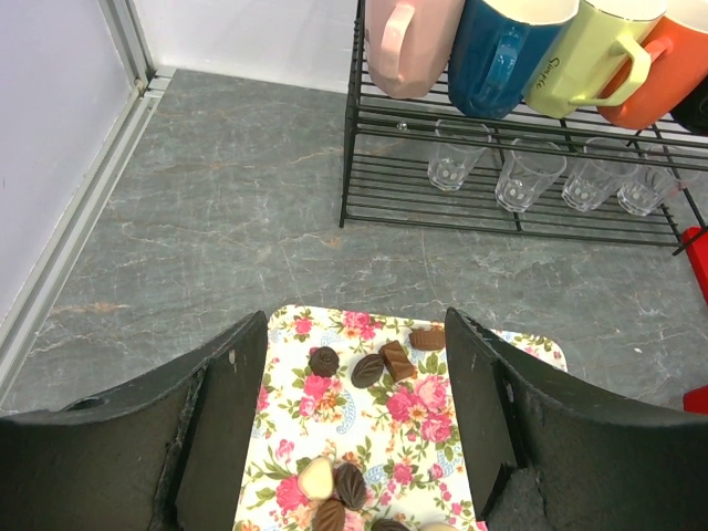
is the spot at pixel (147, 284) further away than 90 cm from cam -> No.
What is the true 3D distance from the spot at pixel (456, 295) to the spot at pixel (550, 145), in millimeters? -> 183
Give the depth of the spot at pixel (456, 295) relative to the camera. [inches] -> 18.6
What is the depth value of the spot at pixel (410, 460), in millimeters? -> 375
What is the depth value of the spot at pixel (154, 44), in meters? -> 0.613
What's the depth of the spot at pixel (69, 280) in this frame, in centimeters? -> 43.1
